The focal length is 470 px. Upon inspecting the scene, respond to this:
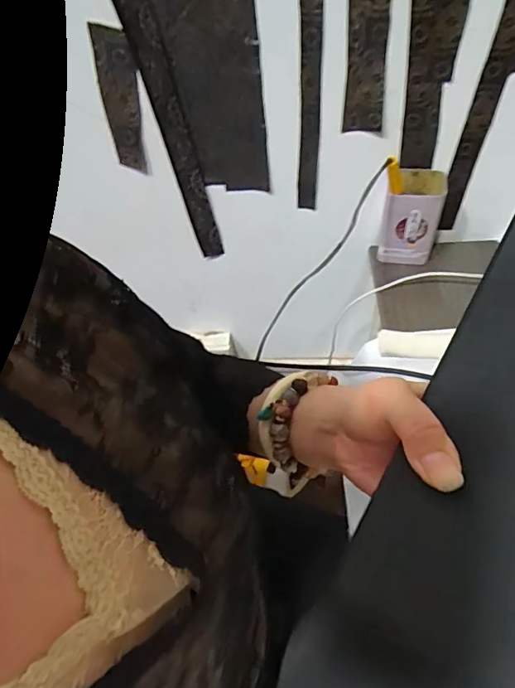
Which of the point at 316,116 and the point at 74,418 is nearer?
the point at 74,418

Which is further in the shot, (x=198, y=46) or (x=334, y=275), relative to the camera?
(x=334, y=275)

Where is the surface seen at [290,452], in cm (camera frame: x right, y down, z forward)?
(2.4, 7.9, 34.9)

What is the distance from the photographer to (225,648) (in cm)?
30.9

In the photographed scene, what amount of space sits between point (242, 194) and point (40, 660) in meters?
0.604

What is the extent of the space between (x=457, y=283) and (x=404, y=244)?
3.51 inches

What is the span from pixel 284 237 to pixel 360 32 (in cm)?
29.2

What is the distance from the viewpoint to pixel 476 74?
578mm

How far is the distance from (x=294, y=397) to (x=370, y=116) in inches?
16.30

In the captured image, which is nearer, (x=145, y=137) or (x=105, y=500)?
(x=105, y=500)

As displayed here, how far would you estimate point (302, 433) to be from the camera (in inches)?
13.26

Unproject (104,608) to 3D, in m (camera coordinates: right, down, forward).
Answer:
(-0.073, 0.127, 0.228)

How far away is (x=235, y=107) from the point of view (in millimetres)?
590

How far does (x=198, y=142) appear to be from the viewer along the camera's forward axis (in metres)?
0.623

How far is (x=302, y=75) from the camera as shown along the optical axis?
55.6cm

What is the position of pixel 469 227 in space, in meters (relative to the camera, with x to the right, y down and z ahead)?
(0.313, -0.171, 0.698)

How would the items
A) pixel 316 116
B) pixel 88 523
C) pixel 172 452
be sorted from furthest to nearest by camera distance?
pixel 316 116, pixel 172 452, pixel 88 523

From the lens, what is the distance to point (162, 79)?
1.836ft

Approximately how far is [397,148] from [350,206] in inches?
3.70

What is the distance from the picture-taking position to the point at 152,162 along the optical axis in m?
0.648

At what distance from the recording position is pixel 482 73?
56.6cm

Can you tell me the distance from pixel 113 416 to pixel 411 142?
546 millimetres

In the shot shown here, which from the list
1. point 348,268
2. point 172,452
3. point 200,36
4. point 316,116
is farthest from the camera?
point 348,268
